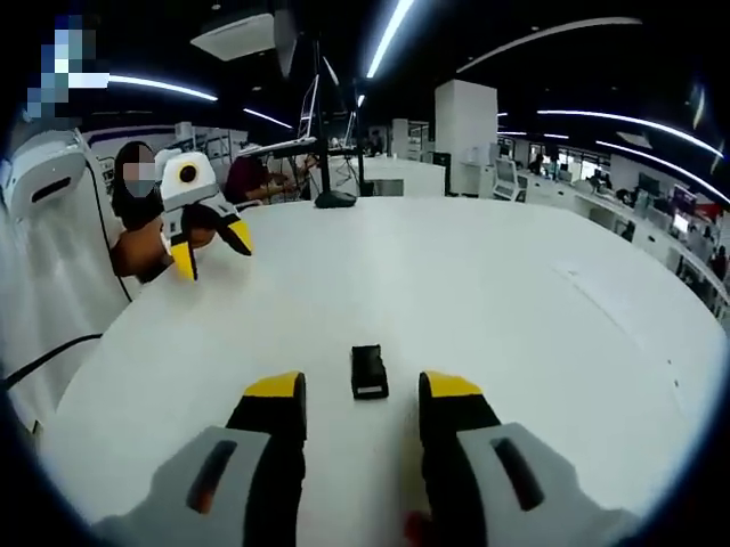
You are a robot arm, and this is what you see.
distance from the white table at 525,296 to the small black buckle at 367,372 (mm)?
About 183mm apart.
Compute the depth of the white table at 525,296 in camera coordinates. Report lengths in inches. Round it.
About 8in.
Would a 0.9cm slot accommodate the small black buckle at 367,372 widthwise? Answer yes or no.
no
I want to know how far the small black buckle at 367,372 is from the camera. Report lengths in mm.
Somewhere near 139mm.
